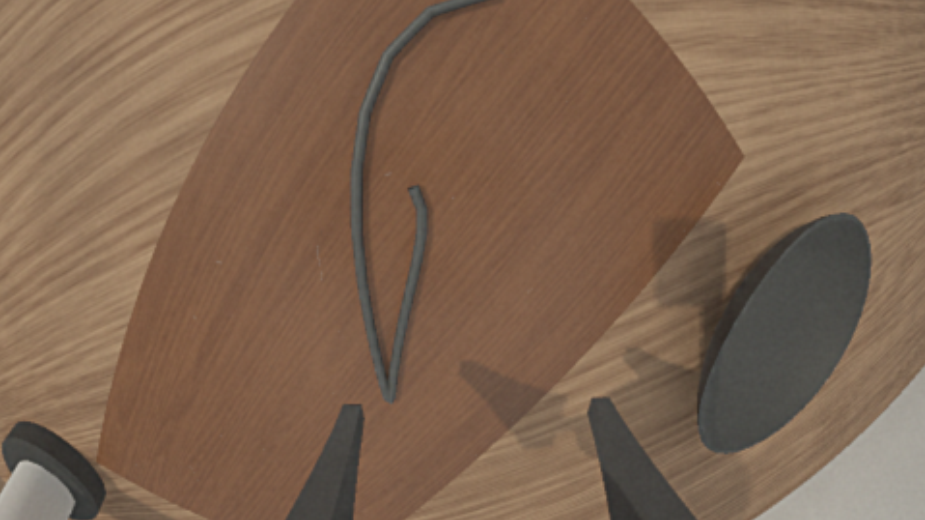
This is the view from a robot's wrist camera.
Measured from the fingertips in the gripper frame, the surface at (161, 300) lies 0.139 metres to the left, 0.010 metres up and 0.045 metres forward.
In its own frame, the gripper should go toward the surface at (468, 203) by 0.001 metres to the left and 0.042 metres up.
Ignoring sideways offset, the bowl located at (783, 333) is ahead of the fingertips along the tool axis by 0.091 metres.
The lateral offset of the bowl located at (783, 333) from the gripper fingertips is 0.237 metres to the right.
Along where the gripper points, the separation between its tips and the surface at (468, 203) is 0.068 metres.
